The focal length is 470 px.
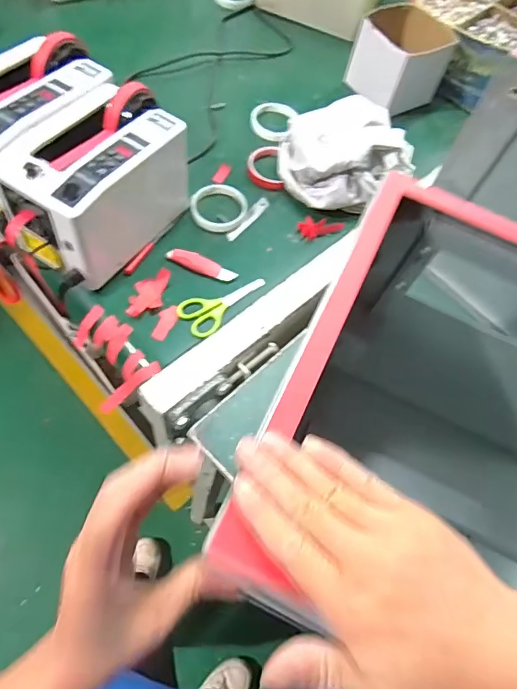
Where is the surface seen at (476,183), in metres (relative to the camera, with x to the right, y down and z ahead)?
(0.272, -0.201, 0.585)

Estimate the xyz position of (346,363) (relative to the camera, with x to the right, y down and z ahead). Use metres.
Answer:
(0.101, 0.022, 0.536)

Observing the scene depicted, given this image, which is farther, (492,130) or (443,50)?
(443,50)

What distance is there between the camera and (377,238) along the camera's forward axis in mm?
329

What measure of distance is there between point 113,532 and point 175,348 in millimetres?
407

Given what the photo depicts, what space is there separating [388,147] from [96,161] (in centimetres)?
42.8

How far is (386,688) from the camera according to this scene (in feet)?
0.60

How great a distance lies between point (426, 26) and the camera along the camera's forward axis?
865 millimetres

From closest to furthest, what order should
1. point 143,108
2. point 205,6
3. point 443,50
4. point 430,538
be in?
point 430,538, point 143,108, point 443,50, point 205,6

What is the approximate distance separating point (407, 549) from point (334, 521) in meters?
0.03

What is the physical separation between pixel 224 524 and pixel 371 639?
0.08m

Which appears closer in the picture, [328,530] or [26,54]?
[328,530]

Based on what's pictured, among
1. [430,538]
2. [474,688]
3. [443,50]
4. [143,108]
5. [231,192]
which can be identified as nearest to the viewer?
[474,688]

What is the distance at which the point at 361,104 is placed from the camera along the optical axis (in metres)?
0.74

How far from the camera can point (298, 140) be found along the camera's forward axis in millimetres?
744

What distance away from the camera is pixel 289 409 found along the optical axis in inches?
10.40

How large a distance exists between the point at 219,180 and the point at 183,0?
0.52m

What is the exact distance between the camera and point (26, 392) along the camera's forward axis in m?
1.35

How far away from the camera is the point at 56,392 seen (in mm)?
1358

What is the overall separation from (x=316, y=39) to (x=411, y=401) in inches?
32.30

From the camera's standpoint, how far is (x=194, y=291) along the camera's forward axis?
656 mm

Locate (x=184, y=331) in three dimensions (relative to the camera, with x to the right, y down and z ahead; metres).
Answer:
(-0.099, -0.018, 0.619)

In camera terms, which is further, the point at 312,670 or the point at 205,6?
the point at 205,6
